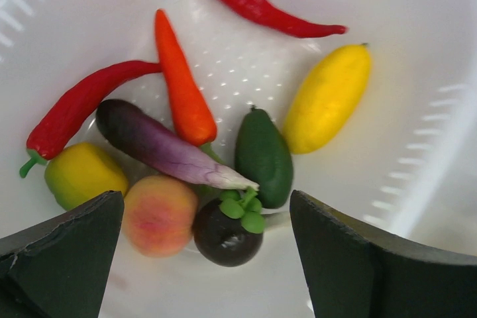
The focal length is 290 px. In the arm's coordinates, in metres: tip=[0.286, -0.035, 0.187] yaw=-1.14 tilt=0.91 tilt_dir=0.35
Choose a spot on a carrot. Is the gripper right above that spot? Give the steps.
Carrot: pixel (183, 93)
Where the gripper would land: (190, 188)
Offset right in the picture ~ -0.007 m
Offset up in the picture ~ 0.092 m
Picture right, in the arm's axes = (cos(yaw), sin(yaw)) = (cos(-1.14), sin(-1.14)) = (0.418, -0.909)
Picture up, in the arm's axes = (-sin(yaw), cos(yaw)) = (0.909, 0.418)
Move = offset right * picture right + offset up * picture up = -0.007 * (0.418, -0.909) + 0.092 * (0.909, 0.418) = (0.081, 0.045) m
Goal = tip + move = (0.286, -0.035) + (0.081, 0.045) = (0.367, 0.010) m
Length of the move = sqrt(0.081**2 + 0.045**2) = 0.093 m
Lined up (within 0.02 m)? 0.093 >= 0.02, so no
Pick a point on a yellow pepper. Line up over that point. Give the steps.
Yellow pepper: pixel (83, 173)
Where the gripper would land: (190, 188)
Offset right in the picture ~ -0.096 m
Offset up in the picture ~ 0.013 m
Picture right, in the arm's axes = (cos(yaw), sin(yaw)) = (cos(-1.14), sin(-1.14)) = (0.418, -0.909)
Picture up, in the arm's axes = (-sin(yaw), cos(yaw)) = (0.909, 0.418)
Move = offset right * picture right + offset up * picture up = -0.096 * (0.418, -0.909) + 0.013 * (0.909, 0.418) = (-0.028, 0.093) m
Goal = tip + move = (0.286, -0.035) + (-0.028, 0.093) = (0.258, 0.058) m
Length of the move = sqrt((-0.028)**2 + 0.093**2) = 0.097 m
Lined up to begin with (within 0.02 m)? 0.097 >= 0.02, so no
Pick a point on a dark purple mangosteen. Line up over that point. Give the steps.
Dark purple mangosteen: pixel (228, 228)
Where the gripper would land: (190, 188)
Offset right in the picture ~ 0.032 m
Offset up in the picture ~ -0.035 m
Picture right, in the arm's axes = (cos(yaw), sin(yaw)) = (cos(-1.14), sin(-1.14)) = (0.418, -0.909)
Picture up, in the arm's axes = (-sin(yaw), cos(yaw)) = (0.909, 0.418)
Move = offset right * picture right + offset up * picture up = 0.032 * (0.418, -0.909) + (-0.035) * (0.909, 0.418) = (-0.018, -0.044) m
Goal = tip + move = (0.286, -0.035) + (-0.018, -0.044) = (0.268, -0.079) m
Length of the move = sqrt((-0.018)**2 + (-0.044)**2) = 0.048 m
Lined up to begin with (within 0.02 m)? 0.048 >= 0.02, so no
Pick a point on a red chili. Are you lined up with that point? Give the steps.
Red chili: pixel (83, 99)
Where the gripper would land: (190, 188)
Offset right in the picture ~ -0.099 m
Offset up in the picture ~ 0.081 m
Picture right, in the arm's axes = (cos(yaw), sin(yaw)) = (cos(-1.14), sin(-1.14)) = (0.418, -0.909)
Picture up, in the arm's axes = (-sin(yaw), cos(yaw)) = (0.909, 0.418)
Move = offset right * picture right + offset up * picture up = -0.099 * (0.418, -0.909) + 0.081 * (0.909, 0.418) = (0.032, 0.124) m
Goal = tip + move = (0.286, -0.035) + (0.032, 0.124) = (0.318, 0.089) m
Length of the move = sqrt(0.032**2 + 0.124**2) = 0.128 m
Lined up (within 0.02 m)? 0.128 >= 0.02, so no
